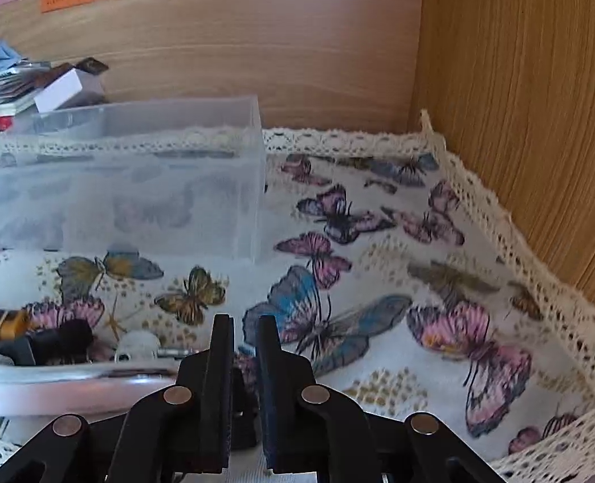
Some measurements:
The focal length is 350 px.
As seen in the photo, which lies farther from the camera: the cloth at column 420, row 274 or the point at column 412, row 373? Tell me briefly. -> My answer is the cloth at column 420, row 274.
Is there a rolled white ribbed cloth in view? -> No.
